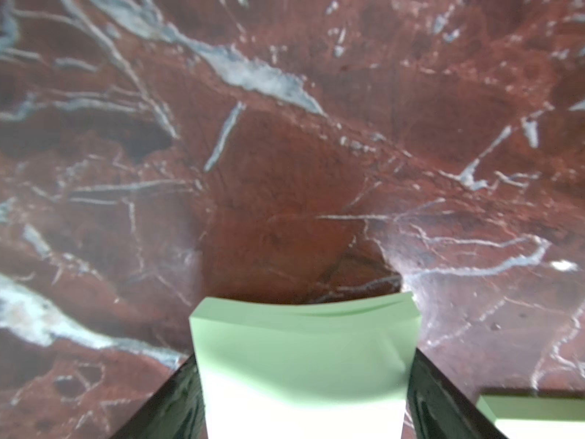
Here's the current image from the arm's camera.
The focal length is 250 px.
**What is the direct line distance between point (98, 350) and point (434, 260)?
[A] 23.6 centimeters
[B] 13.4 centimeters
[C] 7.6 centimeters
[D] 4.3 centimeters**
[B]

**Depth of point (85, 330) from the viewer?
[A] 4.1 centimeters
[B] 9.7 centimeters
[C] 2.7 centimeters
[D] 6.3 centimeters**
[B]

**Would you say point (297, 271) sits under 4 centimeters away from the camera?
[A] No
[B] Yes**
[A]

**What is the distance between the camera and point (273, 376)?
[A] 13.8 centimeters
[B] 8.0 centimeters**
[B]

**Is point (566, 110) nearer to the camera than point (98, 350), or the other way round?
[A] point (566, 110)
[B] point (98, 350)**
[A]

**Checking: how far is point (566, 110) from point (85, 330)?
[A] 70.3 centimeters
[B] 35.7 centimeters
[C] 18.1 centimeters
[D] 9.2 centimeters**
[C]

